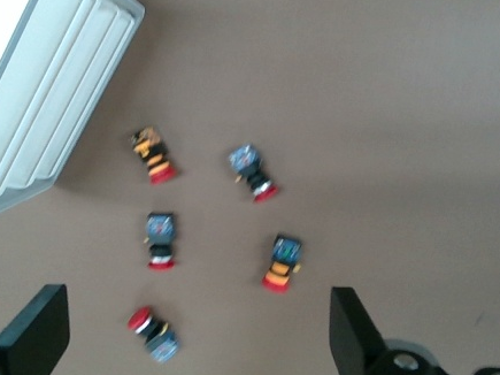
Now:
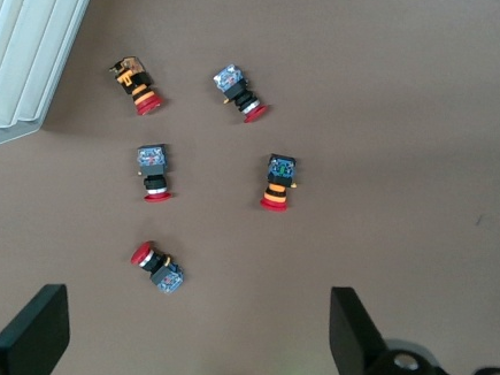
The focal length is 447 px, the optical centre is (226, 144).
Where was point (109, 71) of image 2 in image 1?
[128, 140]
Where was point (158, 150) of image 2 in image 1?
[166, 219]
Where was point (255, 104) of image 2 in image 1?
[267, 184]
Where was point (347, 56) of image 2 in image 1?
[361, 147]
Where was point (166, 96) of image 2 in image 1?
[180, 166]
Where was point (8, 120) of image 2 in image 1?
[25, 180]
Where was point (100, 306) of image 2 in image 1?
[91, 366]
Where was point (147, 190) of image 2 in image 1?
[152, 257]
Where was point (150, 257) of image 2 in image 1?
[147, 322]
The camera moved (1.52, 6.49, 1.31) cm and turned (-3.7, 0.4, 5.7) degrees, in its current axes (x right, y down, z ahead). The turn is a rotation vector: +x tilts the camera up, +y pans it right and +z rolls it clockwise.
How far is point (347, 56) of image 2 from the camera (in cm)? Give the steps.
In image 1: (361, 147)
Lens distortion: small
Without the rotation = (361, 147) rotated by (3.7, -0.4, -5.7) degrees = (356, 105)
Shift in y = 105 - 56 = 49 px
Pixels from centre = 105 - 144 = -39 px
Depth = (focal length · move down - pixels from centre · move ahead) / shift = (447 · 6.49 - (-39) · 1.31) / 49 = (2901.03 - (-51.09)) / 49 = 2952.12 / 49 = 60.2 cm
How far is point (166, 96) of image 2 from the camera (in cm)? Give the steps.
In image 1: (180, 166)
Lens distortion: small
Without the rotation = (180, 166) rotated by (3.7, -0.4, -5.7) degrees = (178, 142)
Shift in y = 142 - 96 = 46 px
Pixels from centre = 142 - 144 = -2 px
Depth = (focal length · move down - pixels from centre · move ahead) / shift = (447 · 6.49 - (-2) · 1.31) / 46 = (2901.03 - (-2.62)) / 46 = 2903.65 / 46 = 63.1 cm
